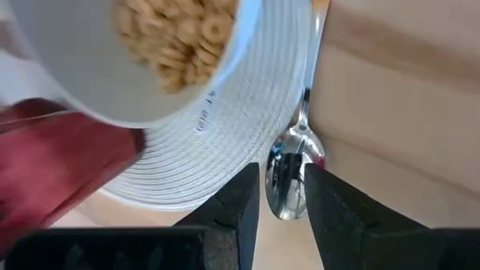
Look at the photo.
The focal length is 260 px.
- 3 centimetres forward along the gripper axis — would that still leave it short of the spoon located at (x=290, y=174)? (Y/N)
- Y
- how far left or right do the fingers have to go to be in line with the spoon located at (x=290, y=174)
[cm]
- right 1.1 centimetres
